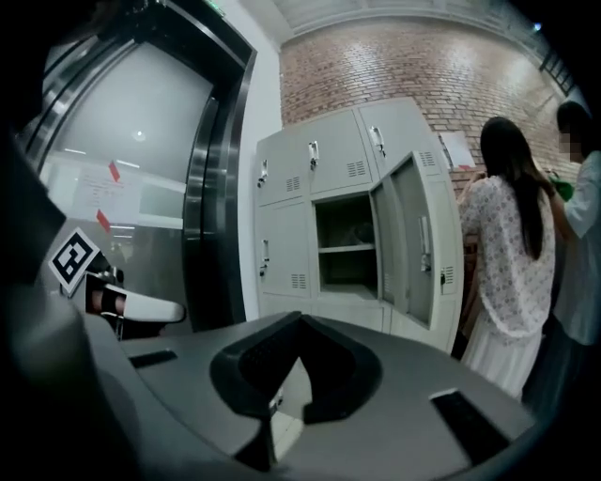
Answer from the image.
1. Give the depth of the open door relative to the camera.
28.1 centimetres
2. i need the depth for the spot at pixel (408, 156)
26.2 centimetres
3. For this image, determine the depth of the spot at pixel (309, 293).
57.5 centimetres
4. Point to the dark metal-framed doorway.
(211, 188)
